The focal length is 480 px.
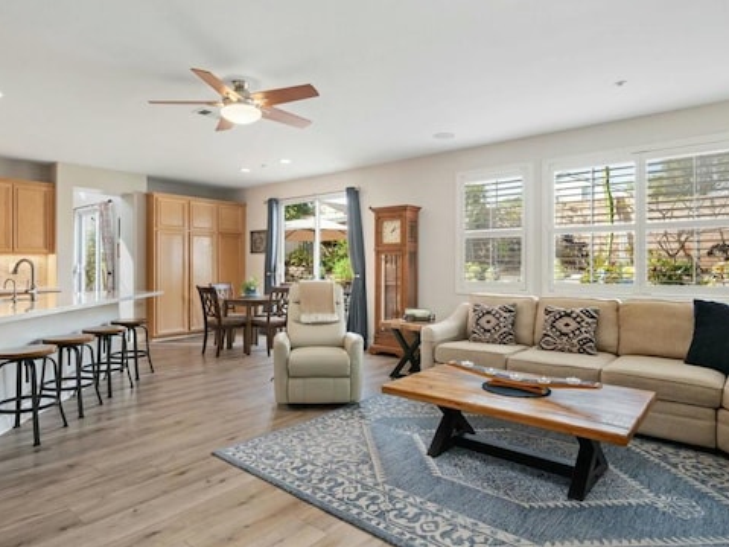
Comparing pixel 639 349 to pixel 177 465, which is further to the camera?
pixel 639 349

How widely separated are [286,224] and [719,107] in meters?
5.91

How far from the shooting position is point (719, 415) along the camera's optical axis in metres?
3.23

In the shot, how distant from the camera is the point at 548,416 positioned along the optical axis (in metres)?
2.56

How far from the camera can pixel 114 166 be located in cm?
675

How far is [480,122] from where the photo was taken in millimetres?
4870

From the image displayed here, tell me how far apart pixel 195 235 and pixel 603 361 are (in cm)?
644

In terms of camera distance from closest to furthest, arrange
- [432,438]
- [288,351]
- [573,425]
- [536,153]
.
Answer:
1. [573,425]
2. [432,438]
3. [288,351]
4. [536,153]

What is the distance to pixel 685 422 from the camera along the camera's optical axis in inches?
131

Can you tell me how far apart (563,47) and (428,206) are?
10.4 ft

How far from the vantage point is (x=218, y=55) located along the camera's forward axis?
10.4 ft

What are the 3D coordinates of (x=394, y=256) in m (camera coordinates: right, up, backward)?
(0.39, 0.23, -6.34)

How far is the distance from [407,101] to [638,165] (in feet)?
7.97

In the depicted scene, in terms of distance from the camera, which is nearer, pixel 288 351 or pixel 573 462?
pixel 573 462

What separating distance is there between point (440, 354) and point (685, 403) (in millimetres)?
1884

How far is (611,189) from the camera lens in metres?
5.00

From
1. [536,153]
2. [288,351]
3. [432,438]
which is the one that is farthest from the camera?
[536,153]

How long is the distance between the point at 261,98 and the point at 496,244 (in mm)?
3475

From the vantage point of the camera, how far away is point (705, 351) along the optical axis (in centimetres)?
369

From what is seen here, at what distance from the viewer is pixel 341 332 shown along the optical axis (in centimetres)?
452

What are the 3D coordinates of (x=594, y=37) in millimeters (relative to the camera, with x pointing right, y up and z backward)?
(1451, 1501, -3090)

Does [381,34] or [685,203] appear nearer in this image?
[381,34]

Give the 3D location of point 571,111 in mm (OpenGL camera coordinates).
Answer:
(1928, 1517, -4564)
